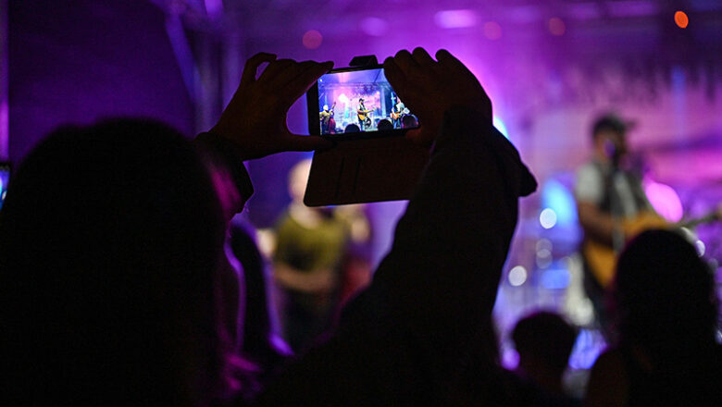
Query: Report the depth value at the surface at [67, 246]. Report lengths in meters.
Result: 0.921 meters.
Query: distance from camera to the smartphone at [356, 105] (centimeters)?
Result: 134.9 centimeters.
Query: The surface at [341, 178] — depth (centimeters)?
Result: 124.7 centimeters.
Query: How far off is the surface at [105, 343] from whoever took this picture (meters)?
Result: 0.923 meters.
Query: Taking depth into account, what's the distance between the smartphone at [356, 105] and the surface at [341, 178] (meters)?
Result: 0.139 meters.
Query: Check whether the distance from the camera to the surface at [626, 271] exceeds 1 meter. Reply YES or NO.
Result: YES.
